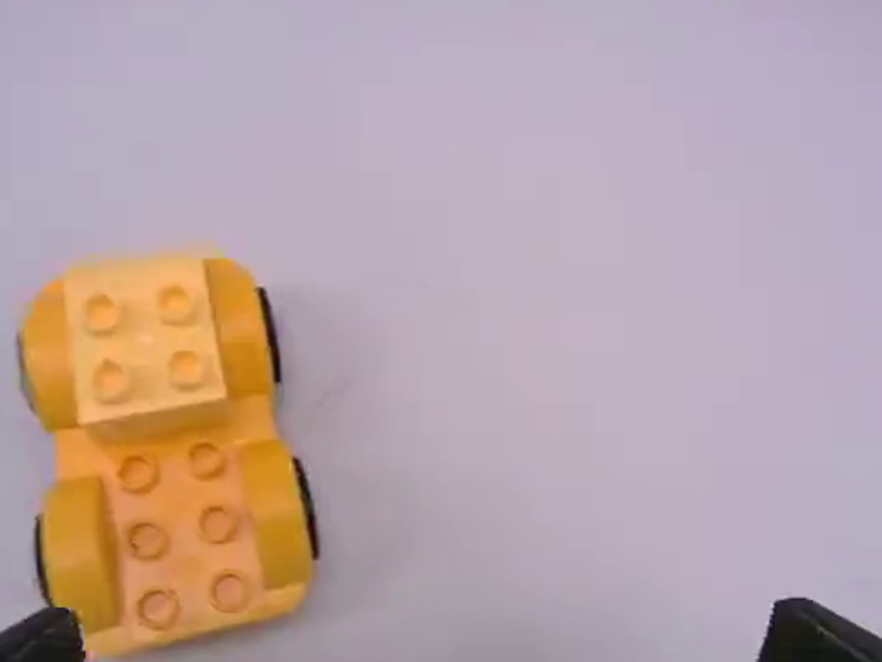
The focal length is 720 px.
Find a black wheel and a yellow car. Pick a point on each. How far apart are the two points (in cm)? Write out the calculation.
Black wheel: pixel (300, 475), depth ≈ 17.3 cm
Yellow car: pixel (175, 524), depth ≈ 16.4 cm
Difference across the image ≈ 2.9 cm
Depth difference = 17.3 - 16.4 = 0.9 cm
Straight-line distance = √(difference across the image² + depth difference²) = √(2.9² + 0.9²) = 3.0 cm
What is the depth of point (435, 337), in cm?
21.8
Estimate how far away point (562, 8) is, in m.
0.277
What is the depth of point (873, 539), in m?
0.223
